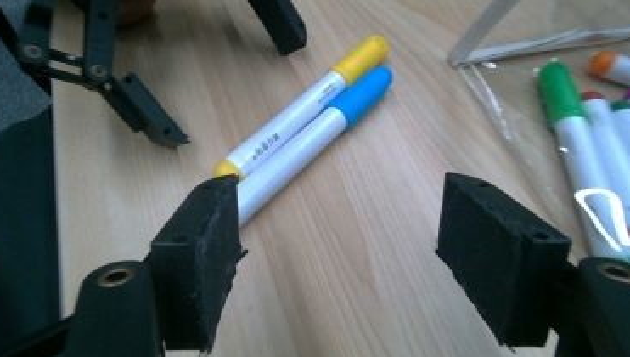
<question>How far is point (515, 301) from where the picture was taken? No need to be exact.</question>
<answer>~7 centimeters.</answer>
<question>Can you see a blue marker? True or false?</question>
<answer>True.</answer>
<question>The yellow marker at (306, 111) — depth? No need to be exact.</question>
<answer>~19 centimeters.</answer>
<question>What's the length of the vector from point (316, 102) to point (16, 242)? No need to be exact.</question>
<answer>~20 centimeters.</answer>
